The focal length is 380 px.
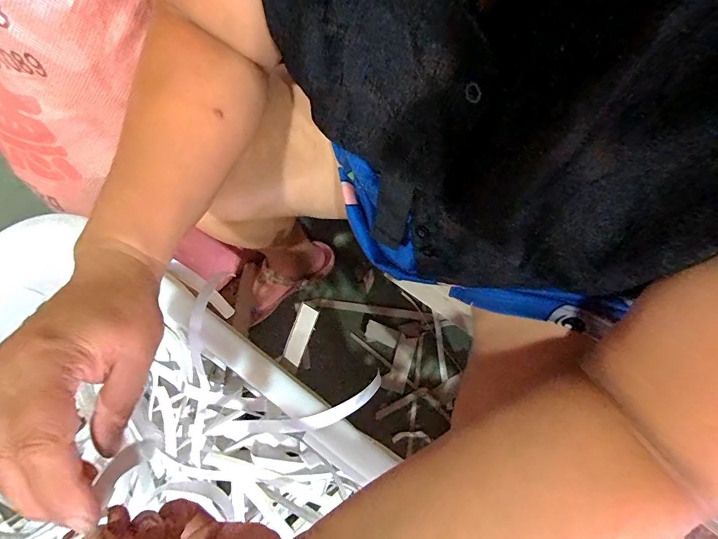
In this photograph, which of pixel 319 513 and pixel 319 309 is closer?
pixel 319 513

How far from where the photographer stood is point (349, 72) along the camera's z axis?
25.2cm

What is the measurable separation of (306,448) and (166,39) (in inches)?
14.82

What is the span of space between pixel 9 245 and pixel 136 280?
10.21 inches

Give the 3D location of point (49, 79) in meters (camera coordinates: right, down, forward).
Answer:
(-0.316, -0.194, 0.390)

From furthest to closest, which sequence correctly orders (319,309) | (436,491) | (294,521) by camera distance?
(319,309) > (294,521) > (436,491)

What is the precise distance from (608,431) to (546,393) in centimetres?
3.4

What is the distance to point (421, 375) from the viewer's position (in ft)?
2.298

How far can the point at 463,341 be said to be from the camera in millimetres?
713

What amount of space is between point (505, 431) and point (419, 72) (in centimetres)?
21.3

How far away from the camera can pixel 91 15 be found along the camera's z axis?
362mm

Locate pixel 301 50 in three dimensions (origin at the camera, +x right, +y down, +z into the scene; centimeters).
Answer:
(-3.7, -14.2, 24.8)

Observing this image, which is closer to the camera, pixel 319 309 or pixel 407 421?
pixel 407 421

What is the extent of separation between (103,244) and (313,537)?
21.1 cm

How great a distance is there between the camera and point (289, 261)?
652 millimetres

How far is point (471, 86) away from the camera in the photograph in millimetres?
217

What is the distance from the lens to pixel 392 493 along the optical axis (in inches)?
8.18

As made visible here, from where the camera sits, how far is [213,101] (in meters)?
0.278

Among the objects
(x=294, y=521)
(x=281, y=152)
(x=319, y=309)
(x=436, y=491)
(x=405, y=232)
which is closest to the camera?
(x=436, y=491)

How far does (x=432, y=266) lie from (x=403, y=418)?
42.4 cm

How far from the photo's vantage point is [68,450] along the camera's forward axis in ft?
0.572

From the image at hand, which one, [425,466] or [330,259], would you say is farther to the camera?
[330,259]

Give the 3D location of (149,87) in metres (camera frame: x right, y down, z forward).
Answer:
(-0.151, -0.131, 0.274)
